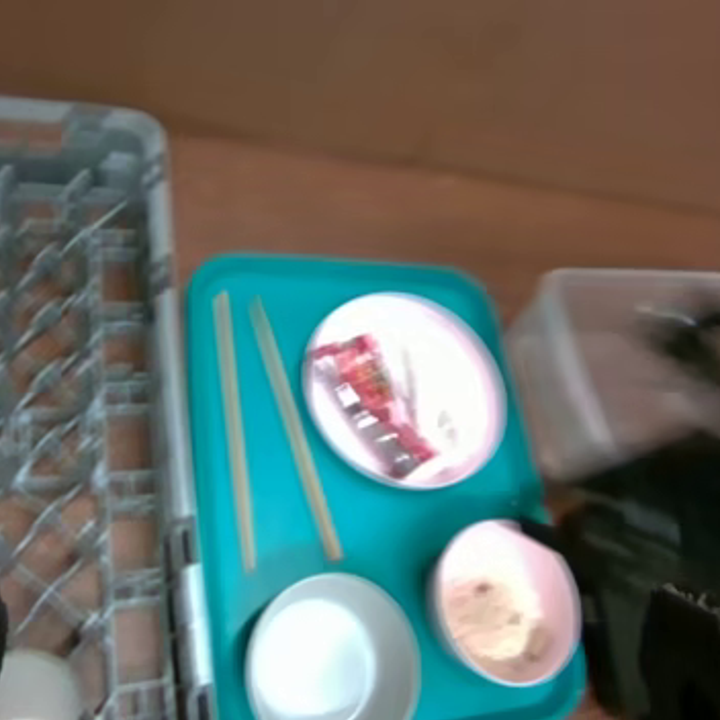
Q1. Edge to edge, how wide is the white plate at (x=434, y=350)?
A1. About 185 mm.

Q2. Give me the depth of the white bowl at (x=489, y=545).
A2. About 534 mm.

Q3. Distance of the teal tray from the lens?
A3. About 549 mm.

